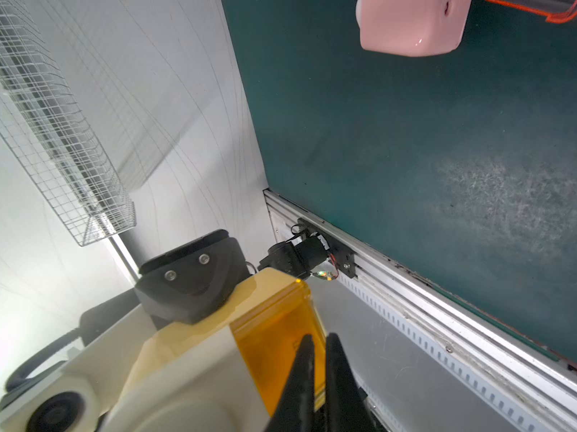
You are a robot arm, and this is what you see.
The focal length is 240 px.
Q1. Depth reading at the spot at pixel <282, 18>?
a. 15.9 centimeters
b. 61.9 centimeters
c. 39.4 centimeters
d. 25.0 centimeters
A1. c. 39.4 centimeters

Q2. Compute the depth of the spot at pixel <296, 409> in camera coordinates.
a. 3.9 centimeters
b. 6.8 centimeters
A2. b. 6.8 centimeters

Q3. What depth would a depth sensor at the camera report for the spot at pixel <549, 221>?
a. 11.0 centimeters
b. 18.6 centimeters
c. 6.5 centimeters
d. 3.8 centimeters
A3. b. 18.6 centimeters

Q4. If I drew a straight line from the spot at pixel <505, 230> to the spot at pixel <549, 221>, how long would it be?
a. 1.8 centimeters
b. 3.5 centimeters
A4. b. 3.5 centimeters

Q5. Find the distance between the spot at pixel <343, 23> and the camera.
a. 29.6 centimeters
b. 57.4 centimeters
A5. a. 29.6 centimeters

